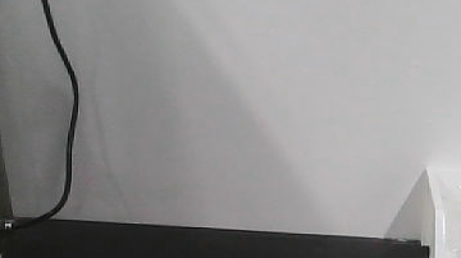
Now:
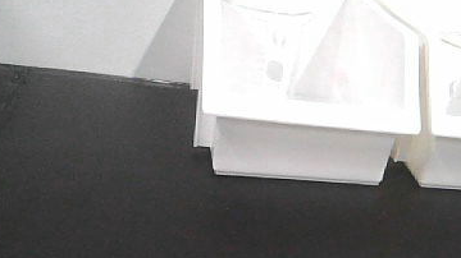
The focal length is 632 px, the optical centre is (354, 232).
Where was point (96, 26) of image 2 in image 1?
[364, 209]
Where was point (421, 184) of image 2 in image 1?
out of view
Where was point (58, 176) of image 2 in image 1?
out of view
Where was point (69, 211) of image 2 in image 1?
out of view
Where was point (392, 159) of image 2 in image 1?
out of view
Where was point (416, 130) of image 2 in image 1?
out of view
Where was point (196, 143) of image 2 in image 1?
out of view
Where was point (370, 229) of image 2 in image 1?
out of view
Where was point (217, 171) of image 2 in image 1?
out of view
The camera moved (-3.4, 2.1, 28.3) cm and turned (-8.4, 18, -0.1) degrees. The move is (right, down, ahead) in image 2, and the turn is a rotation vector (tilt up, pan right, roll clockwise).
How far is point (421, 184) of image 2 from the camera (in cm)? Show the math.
Match in image 1: out of view, so can't triangulate
Estimated depth ≈ 50.5 cm
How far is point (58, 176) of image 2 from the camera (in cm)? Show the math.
Match in image 1: out of view, so can't triangulate
Estimated depth ≈ 41.6 cm
